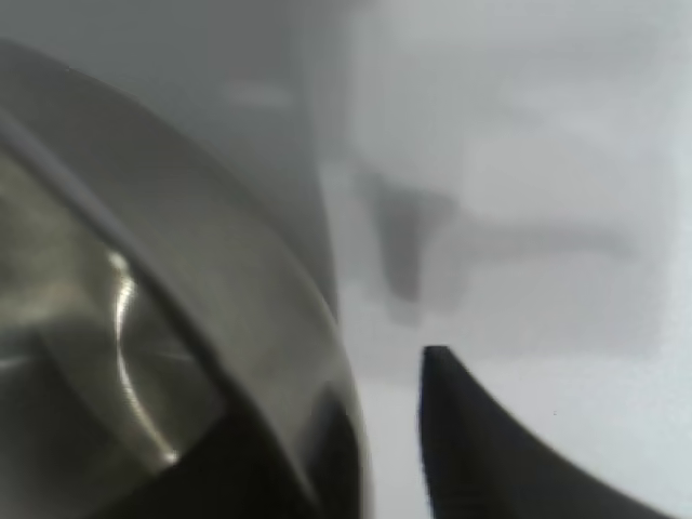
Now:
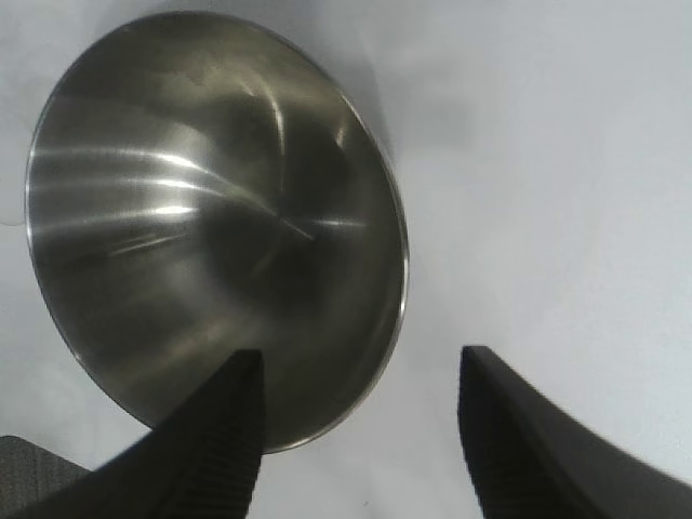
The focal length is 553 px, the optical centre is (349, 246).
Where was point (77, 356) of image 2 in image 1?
out of view
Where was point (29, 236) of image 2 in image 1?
out of view
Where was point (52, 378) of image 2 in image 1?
out of view
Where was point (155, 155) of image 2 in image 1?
out of view
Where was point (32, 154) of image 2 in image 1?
out of view
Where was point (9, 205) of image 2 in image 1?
out of view
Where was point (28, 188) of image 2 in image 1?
out of view
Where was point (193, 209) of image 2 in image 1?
out of view
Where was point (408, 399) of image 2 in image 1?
out of view
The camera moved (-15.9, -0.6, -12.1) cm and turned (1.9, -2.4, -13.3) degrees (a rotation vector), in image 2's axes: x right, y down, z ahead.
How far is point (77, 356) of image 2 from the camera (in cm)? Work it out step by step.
Same point in image 1: out of view, so can't triangulate
Depth by eye ≈ 27.7 cm
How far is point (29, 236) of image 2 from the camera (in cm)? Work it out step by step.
Same point in image 1: out of view, so can't triangulate
Depth by eye ≈ 27.0 cm
